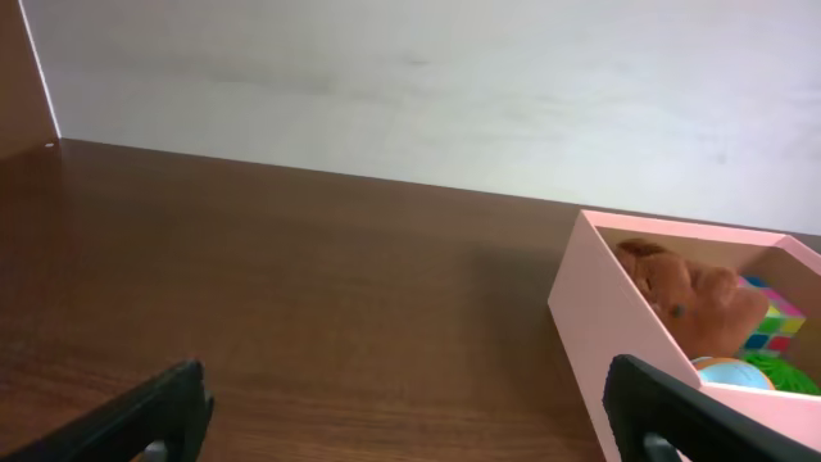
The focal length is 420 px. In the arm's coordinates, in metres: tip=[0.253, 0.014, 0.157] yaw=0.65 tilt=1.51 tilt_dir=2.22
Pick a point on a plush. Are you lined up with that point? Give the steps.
Plush: at (711, 312)
Where the gripper would land, going straight down: below the picture
Gap right in the picture ≈ 0.229 m
Gap up in the picture ≈ 0.168 m
Picture right, in the arm's axes = (cos(yaw), sin(yaw)) = (cos(0.65), sin(0.65)) = (0.796, 0.605)
Picture up, in the arm's axes = (-sin(yaw), cos(yaw)) = (-0.605, 0.796)
Move = gap right × picture right + gap up × picture up = 0.229 × (0.796, 0.605) + 0.168 × (-0.605, 0.796) = (0.081, 0.272) m
Goal = tip + move = (0.253, 0.014) + (0.081, 0.272) = (0.334, 0.286) m
Length of the move = √(0.081² + 0.272²) = 0.284 m
Lined up (within 0.02 m)? 0.284 ≥ 0.02, so no
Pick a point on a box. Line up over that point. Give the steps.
Box: at (608, 325)
Where the gripper would land, going straight down: below the picture
Gap right in the picture ≈ 0.151 m
Gap up in the picture ≈ 0.157 m
Picture right, in the arm's axes = (cos(yaw), sin(yaw)) = (cos(0.65), sin(0.65)) = (0.796, 0.605)
Picture up, in the arm's axes = (-sin(yaw), cos(yaw)) = (-0.605, 0.796)
Move = gap right × picture right + gap up × picture up = 0.151 × (0.796, 0.605) + 0.157 × (-0.605, 0.796) = (0.025, 0.216) m
Goal = tip + move = (0.253, 0.014) + (0.025, 0.216) = (0.278, 0.230) m
Length of the move = √(0.025² + 0.216²) = 0.217 m
Lined up before the move (within 0.02 m)? 0.217 ≥ 0.02, so no
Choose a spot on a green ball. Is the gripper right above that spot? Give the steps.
Green ball: at (790, 380)
Where the gripper would land, going straight down: below the picture
Gap right in the picture ≈ 0.297 m
Gap up in the picture ≈ 0.147 m
Picture right, in the arm's axes = (cos(yaw), sin(yaw)) = (cos(0.65), sin(0.65)) = (0.796, 0.605)
Picture up, in the arm's axes = (-sin(yaw), cos(yaw)) = (-0.605, 0.796)
Move = gap right × picture right + gap up × picture up = 0.297 × (0.796, 0.605) + 0.147 × (-0.605, 0.796) = (0.147, 0.297) m
Goal = tip + move = (0.253, 0.014) + (0.147, 0.297) = (0.400, 0.311) m
Length of the move = √(0.147² + 0.297²) = 0.331 m
Lined up (within 0.02 m)? 0.331 ≥ 0.02, so no
